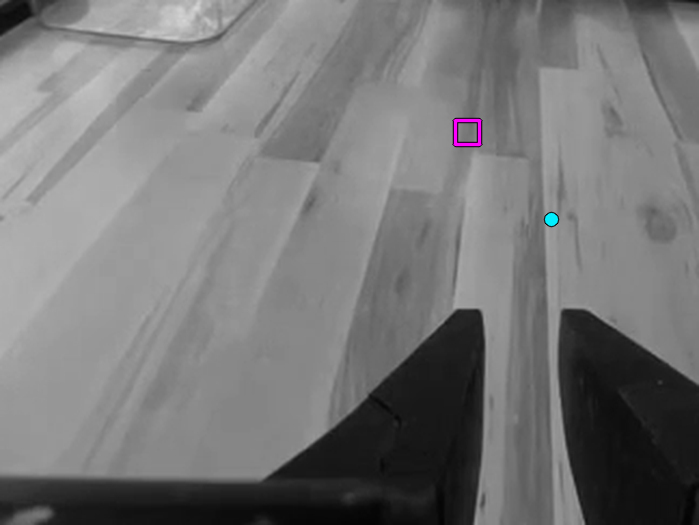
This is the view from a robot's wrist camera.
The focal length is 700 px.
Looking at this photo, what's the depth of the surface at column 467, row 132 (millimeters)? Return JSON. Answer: {"answer_mm": 450}
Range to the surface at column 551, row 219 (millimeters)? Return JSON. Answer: {"answer_mm": 376}
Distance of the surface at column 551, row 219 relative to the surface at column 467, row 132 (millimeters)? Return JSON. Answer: {"answer_mm": 102}
